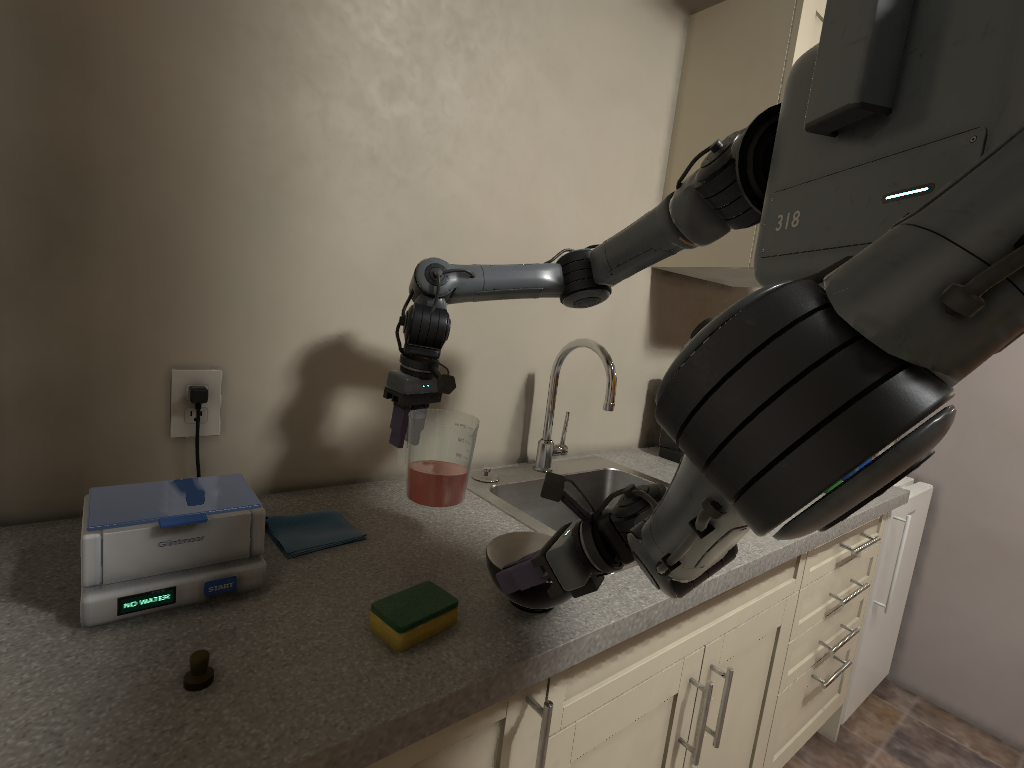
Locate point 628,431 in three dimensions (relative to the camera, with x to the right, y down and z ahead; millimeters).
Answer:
(381, 155, 1663)

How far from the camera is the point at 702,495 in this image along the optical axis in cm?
28.9

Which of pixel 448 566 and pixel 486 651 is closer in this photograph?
pixel 486 651

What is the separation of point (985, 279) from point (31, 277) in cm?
102.7

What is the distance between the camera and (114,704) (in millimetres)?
475

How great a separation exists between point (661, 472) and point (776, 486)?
1.32 metres

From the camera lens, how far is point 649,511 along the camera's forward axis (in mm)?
521

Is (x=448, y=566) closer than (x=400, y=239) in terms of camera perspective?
Yes

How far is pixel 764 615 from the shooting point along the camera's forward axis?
1136 mm

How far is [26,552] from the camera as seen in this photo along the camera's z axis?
2.301 ft

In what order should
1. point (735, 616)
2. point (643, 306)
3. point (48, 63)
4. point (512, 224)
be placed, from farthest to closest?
point (643, 306)
point (512, 224)
point (735, 616)
point (48, 63)

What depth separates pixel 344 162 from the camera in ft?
3.17

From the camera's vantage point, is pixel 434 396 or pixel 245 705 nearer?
pixel 245 705

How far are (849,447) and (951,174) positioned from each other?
1.021 ft

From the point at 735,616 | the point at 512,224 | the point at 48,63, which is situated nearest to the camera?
the point at 48,63

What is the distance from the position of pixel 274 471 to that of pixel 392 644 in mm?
530

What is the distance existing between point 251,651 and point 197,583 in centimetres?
12.7

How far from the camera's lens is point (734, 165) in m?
0.64

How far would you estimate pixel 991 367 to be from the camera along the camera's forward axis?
185.7 cm

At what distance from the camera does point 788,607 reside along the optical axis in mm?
1220

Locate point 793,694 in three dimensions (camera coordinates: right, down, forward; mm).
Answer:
(754, 831, 1363)

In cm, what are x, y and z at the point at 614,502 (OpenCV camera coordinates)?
(28.9, 33.4, 143.3)

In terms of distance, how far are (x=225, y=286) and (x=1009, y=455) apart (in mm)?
2496
